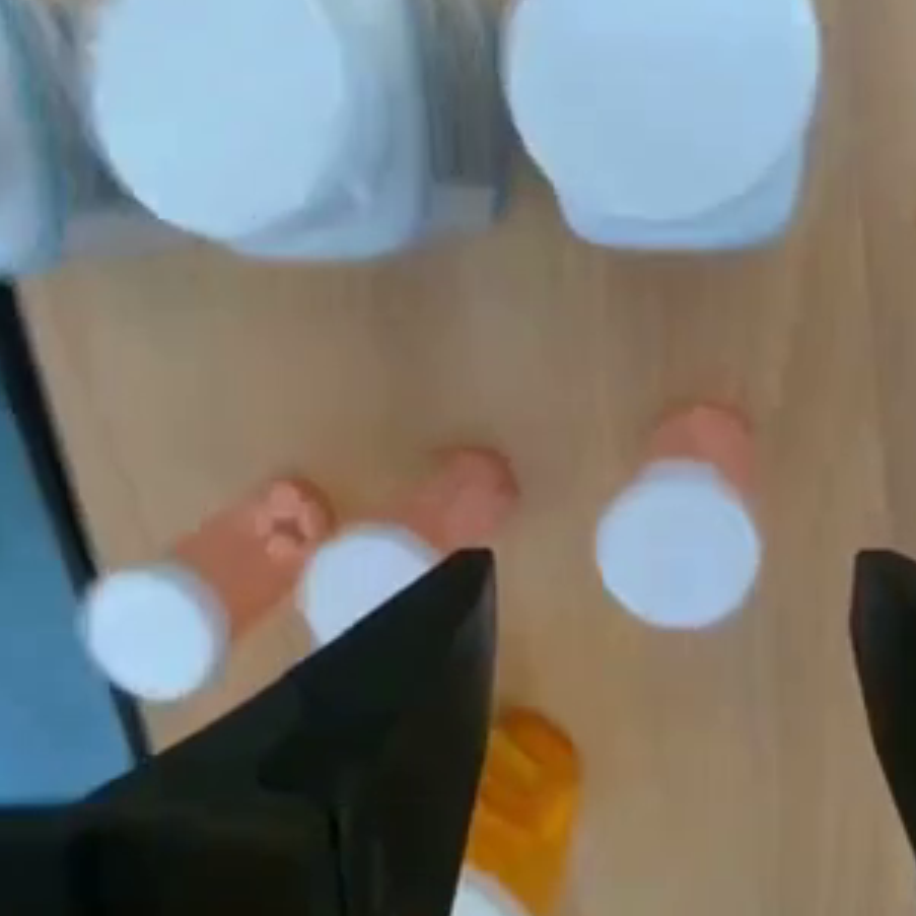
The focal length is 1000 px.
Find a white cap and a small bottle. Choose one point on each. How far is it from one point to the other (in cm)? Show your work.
White cap: at (680, 549), depth ≈ 16.2 cm
Small bottle: at (165, 610), depth ≈ 18.4 cm
Gap in the image plane ≈ 9.5 cm
Depth gap = 18.4 - 16.2 = 2.2 cm
Straight-line distance = sqrt(gap in the image plane^2 + depth gap^2) = sqrt(9.5^2 + 2.2^2) = 9.8 cm
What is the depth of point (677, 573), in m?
0.163
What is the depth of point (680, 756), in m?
0.243
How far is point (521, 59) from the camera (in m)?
0.125
